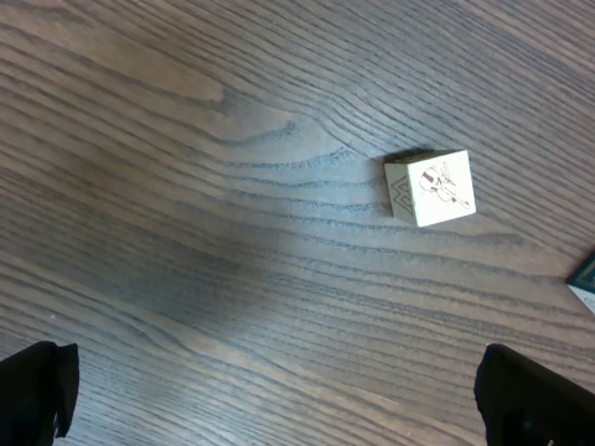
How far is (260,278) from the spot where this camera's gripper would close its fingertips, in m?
0.124

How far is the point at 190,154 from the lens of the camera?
201 millimetres

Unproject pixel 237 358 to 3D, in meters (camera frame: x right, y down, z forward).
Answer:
(-0.034, 0.076, 0.222)

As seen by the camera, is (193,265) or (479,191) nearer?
(193,265)

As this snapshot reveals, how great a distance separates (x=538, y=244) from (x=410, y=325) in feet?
0.288

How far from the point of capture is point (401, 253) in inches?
9.06

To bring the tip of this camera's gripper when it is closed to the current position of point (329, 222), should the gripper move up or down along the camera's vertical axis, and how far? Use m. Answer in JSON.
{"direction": "up", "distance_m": 0.034}

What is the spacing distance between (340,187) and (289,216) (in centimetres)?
3.1

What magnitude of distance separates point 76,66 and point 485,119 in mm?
214

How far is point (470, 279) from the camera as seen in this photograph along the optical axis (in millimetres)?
240

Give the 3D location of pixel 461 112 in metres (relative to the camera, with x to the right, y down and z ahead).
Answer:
(0.088, -0.060, 0.224)

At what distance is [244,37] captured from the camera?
0.198m

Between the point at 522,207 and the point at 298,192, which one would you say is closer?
the point at 298,192

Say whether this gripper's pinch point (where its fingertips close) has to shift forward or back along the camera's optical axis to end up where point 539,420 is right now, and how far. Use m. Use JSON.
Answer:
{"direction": "back", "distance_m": 0.022}

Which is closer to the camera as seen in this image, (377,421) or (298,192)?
(298,192)

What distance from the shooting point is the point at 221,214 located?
209 mm

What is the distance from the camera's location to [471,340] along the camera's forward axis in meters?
0.246

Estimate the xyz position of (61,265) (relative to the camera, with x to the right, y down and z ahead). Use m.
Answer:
(-0.122, 0.022, 0.197)

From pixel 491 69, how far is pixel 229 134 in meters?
0.144

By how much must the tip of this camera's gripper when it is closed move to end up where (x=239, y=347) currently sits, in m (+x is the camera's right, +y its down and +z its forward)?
(-0.023, 0.035, 0.127)

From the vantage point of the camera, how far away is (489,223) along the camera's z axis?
237mm

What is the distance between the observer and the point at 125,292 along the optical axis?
8.08 inches

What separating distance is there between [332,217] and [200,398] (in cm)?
12.5

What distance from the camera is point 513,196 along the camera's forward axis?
23.7 cm

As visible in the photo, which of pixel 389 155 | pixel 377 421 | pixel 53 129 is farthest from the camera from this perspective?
pixel 377 421

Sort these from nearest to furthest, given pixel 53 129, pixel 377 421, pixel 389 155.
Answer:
pixel 53 129 → pixel 389 155 → pixel 377 421

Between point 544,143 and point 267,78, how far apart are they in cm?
15.9
